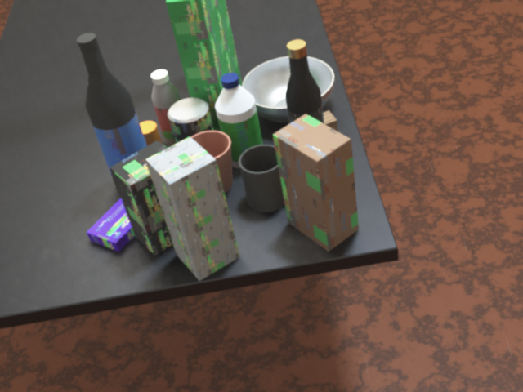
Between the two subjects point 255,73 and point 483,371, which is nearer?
point 255,73

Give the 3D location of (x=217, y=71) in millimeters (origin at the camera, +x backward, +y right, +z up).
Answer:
(-1290, -77, 220)

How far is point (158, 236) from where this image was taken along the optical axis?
1171 millimetres

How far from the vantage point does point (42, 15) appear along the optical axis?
6.269 ft

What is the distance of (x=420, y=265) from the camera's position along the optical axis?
6.509 ft

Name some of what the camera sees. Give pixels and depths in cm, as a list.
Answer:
- box (194,207): 104.6 cm

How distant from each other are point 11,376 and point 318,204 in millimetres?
1202

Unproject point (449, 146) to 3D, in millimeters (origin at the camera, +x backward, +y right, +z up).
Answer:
(-2330, 597, 157)

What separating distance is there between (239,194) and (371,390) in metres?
0.71

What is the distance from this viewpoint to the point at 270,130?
1.39 metres

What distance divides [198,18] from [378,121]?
4.482 ft

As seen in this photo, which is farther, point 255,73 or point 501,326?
point 501,326

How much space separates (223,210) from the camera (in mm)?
1083

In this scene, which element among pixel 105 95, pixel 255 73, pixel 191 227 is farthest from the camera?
pixel 255 73

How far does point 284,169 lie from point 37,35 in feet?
3.29

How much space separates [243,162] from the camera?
121.5 cm

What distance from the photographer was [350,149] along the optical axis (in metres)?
1.05

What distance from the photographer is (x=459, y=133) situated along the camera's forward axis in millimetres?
2370
